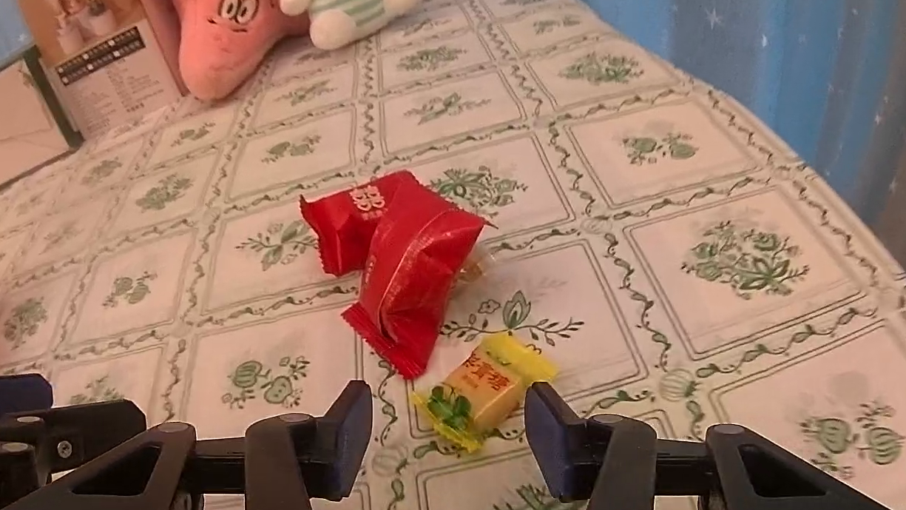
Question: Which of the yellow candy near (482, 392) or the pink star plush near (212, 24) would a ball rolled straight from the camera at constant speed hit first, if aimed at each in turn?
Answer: The yellow candy

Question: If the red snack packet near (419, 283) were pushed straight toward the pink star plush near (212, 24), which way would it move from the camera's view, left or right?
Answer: Left

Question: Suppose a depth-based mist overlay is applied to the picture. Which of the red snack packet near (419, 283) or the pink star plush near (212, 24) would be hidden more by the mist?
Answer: The pink star plush

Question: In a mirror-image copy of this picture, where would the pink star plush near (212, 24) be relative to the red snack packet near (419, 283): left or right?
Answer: Right

